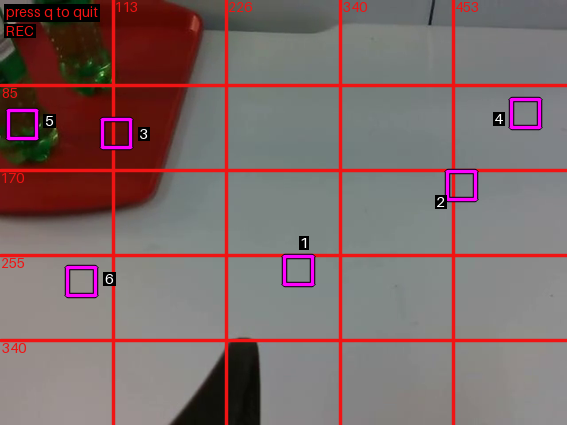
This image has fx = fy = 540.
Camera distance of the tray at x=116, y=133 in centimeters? 59.3
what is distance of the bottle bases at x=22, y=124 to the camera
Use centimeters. 53.8
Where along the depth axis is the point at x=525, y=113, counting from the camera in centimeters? 59.2
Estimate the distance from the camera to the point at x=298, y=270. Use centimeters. 47.2
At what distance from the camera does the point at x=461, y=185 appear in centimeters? 52.9
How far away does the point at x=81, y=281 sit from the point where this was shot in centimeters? 47.4
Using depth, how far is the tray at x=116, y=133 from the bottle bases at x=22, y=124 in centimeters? 9.3
